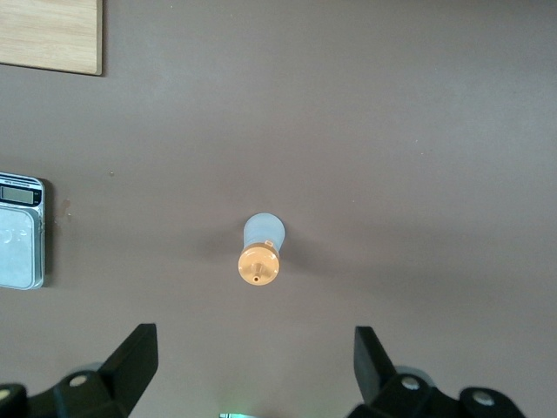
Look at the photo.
- Camera-to-point (x=392, y=151) range?
(A) 14 inches
(B) 22 inches
- (B)
- Which object, point (x=176, y=19) or point (x=204, y=300), has more distance to the camera?
(A) point (x=176, y=19)
(B) point (x=204, y=300)
- (B)
- How far away does point (x=57, y=402) sit from the point where this was shot?
(A) 3 inches
(B) 2 inches
(C) 1 inch
(D) 4 inches
- (D)
- Camera-to-point (x=79, y=239) range?
(A) 14 inches
(B) 24 inches
- (B)
